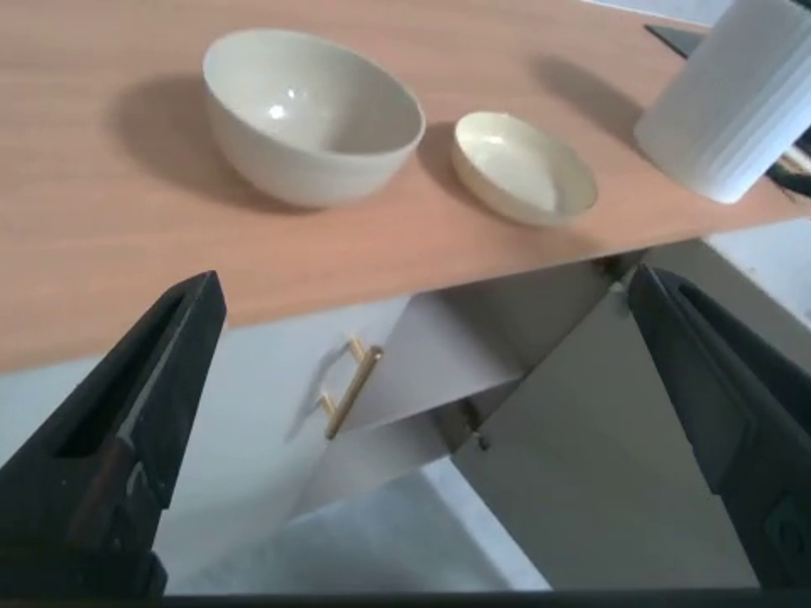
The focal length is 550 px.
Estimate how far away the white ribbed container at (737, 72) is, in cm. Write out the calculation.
True size ≈ 14.1 cm
Edge pixels: (703, 39), (799, 134)
Size in the image = √((799 - 703)² + (134 - 39)²) = 135 px
Depth = focal length × true size / size in the image = 550 × 14.1 / 135 = 57.4 cm
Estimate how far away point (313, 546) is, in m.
0.985
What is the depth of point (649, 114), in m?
0.653
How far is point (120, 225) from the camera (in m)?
0.286
